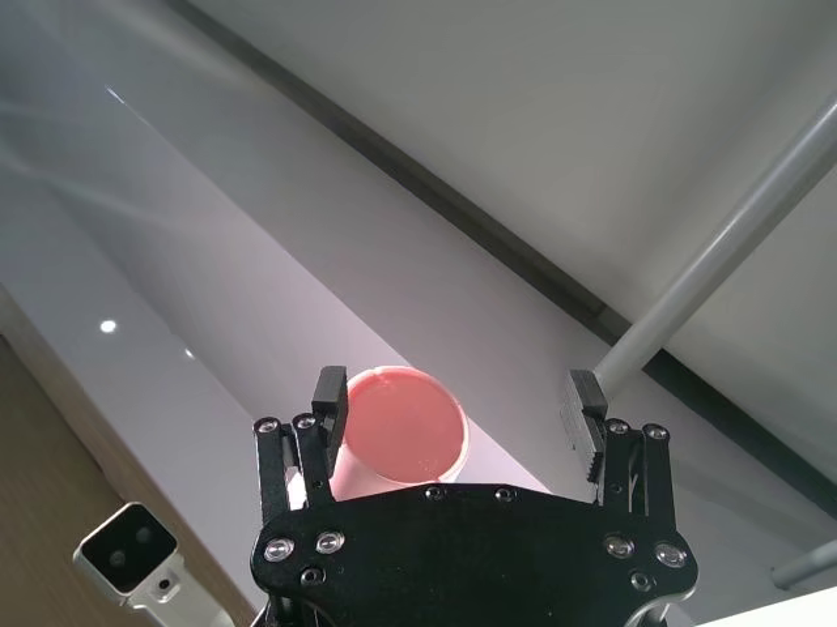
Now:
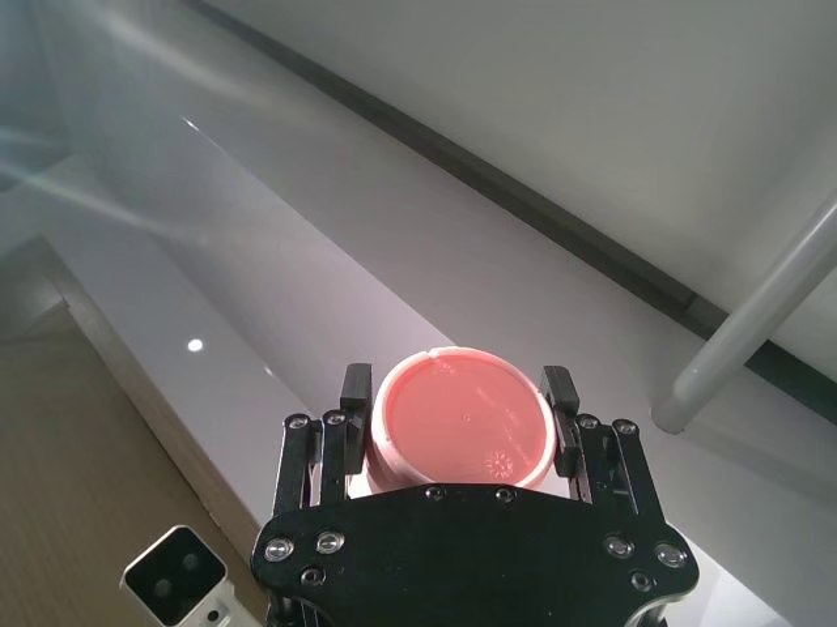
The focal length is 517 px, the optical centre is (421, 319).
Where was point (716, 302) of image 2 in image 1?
[621, 312]
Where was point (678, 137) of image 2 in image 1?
[597, 162]
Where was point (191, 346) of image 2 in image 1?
[104, 327]
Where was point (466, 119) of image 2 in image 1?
[405, 122]
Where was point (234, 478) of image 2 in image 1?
[152, 466]
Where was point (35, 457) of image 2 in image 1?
out of view
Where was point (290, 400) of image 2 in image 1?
[214, 387]
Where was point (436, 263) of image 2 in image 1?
[370, 261]
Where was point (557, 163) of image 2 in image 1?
[489, 174]
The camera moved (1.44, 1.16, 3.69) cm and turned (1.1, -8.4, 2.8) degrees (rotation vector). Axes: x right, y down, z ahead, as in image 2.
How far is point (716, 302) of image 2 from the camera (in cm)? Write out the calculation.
Same point in image 1: (621, 312)
Lens distortion: small
Without the rotation = (621, 312) rotated by (-1.1, 8.4, -2.8) degrees = (714, 309)
Disparity in y = 309 - 302 = 7 px, too small to triangulate
Estimated depth ≈ 81.9 cm
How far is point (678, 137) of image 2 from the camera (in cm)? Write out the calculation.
Same point in image 1: (597, 162)
Lens distortion: small
Without the rotation = (597, 162) rotated by (-1.1, 8.4, -2.8) degrees = (677, 153)
Disparity in y = 153 - 137 = 16 px
Pixels from centre = 153 - 319 = -166 px
Depth = (focal length * move down - pixels from centre * move ahead) / disparity = (517 * 1.16 - (-166) * 3.69) / 16 = (599.72 - (-612.54)) / 16 = 1212.26 / 16 = 75.8 cm
